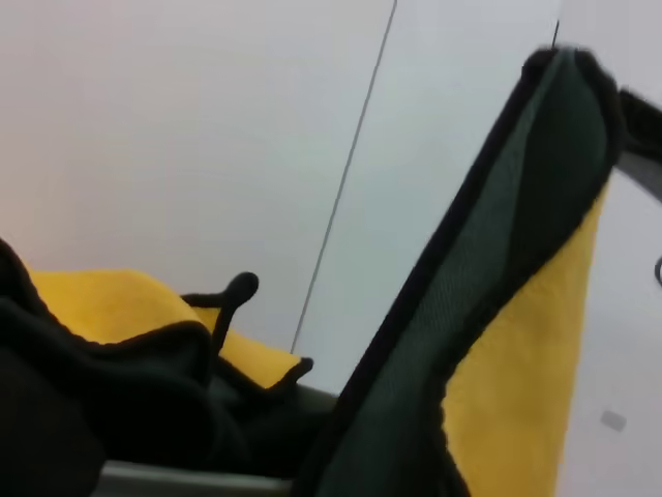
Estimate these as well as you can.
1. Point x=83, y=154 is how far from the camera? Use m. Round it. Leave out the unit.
0.46
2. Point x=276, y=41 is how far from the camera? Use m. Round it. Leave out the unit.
0.59
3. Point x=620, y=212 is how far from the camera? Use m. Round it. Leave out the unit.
0.91
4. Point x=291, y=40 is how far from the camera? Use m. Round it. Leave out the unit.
0.61
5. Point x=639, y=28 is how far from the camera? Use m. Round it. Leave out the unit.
1.03
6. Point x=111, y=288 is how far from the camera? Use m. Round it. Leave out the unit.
0.37
